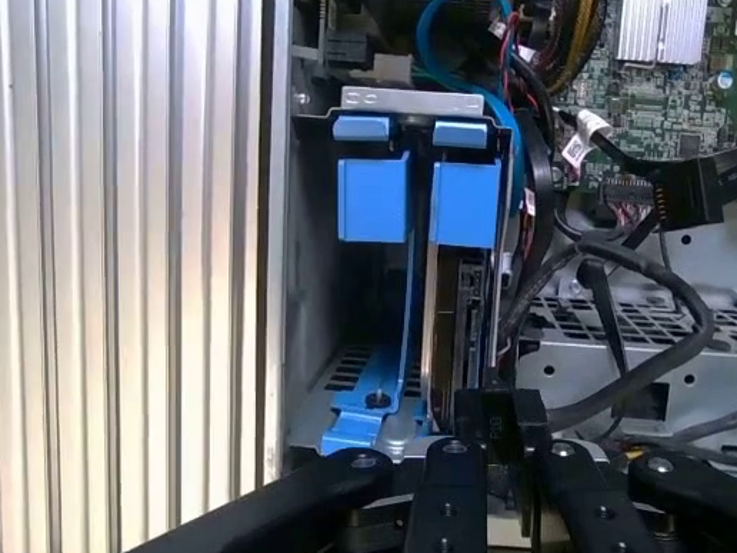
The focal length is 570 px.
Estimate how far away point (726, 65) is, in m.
0.299
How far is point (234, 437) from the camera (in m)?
0.354
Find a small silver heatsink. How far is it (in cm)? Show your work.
Pixel: (664, 9)
Endpoints: (622, 14), (704, 23)
Span in pixels = sqrt((704 - 622)**2 + (23 - 14)**2) = 82 px
True span ~ 4.3 cm
Distance = focal length * true span / span in pixels = 570 * 4.3 / 82 = 29.9 cm
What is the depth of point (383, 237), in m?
0.179
